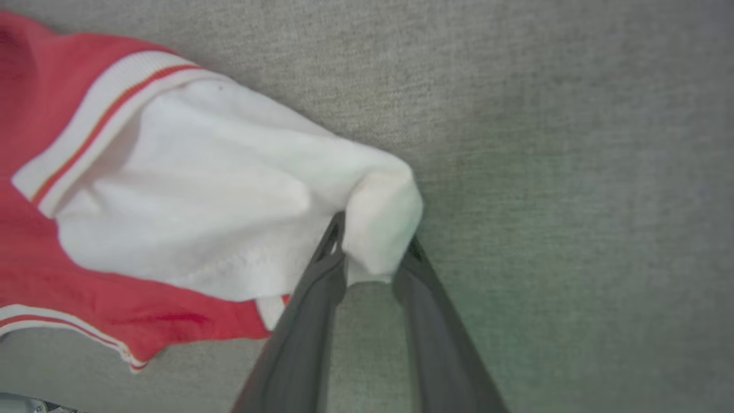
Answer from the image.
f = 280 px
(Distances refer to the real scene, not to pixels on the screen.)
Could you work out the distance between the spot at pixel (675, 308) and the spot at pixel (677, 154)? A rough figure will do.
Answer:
I'd say 5 cm.
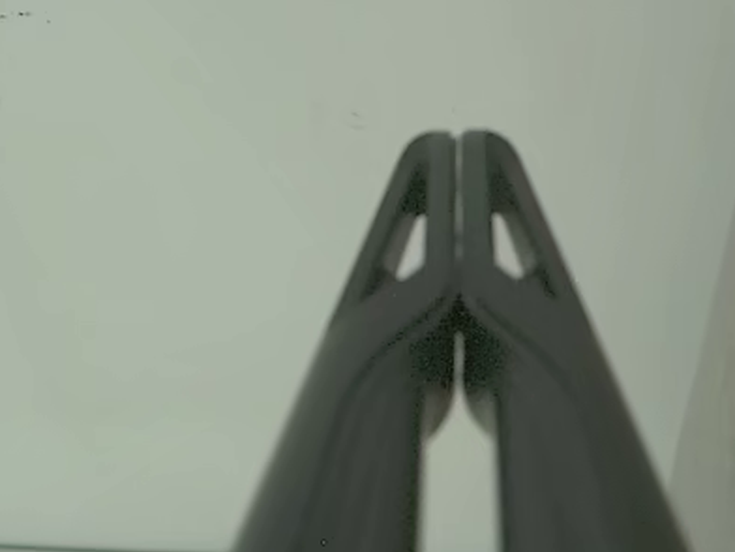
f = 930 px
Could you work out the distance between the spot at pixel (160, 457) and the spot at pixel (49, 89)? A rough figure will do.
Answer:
I'd say 46 cm.
